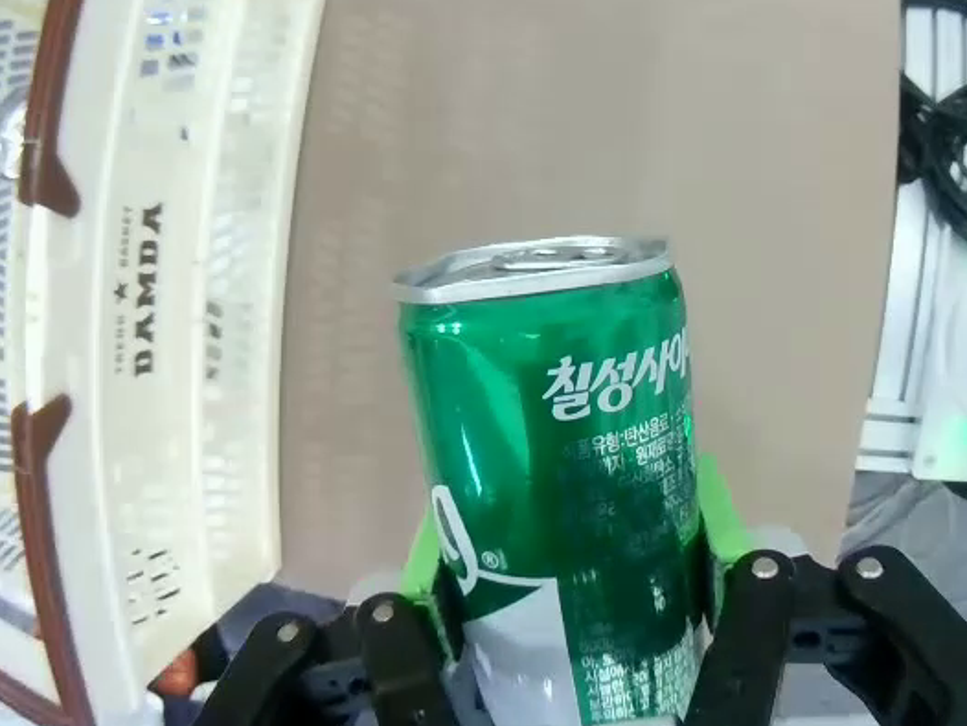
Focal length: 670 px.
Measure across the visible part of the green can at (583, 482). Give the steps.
Real size: about 4.5 cm
Edge pixels: (433, 496), (695, 472)
Size in pixels = sqrt((695 - 433)^2 + (496 - 472)^2) = 263 px
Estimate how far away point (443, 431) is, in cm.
10.5
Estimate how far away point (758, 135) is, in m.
0.351
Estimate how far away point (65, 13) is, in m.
0.164
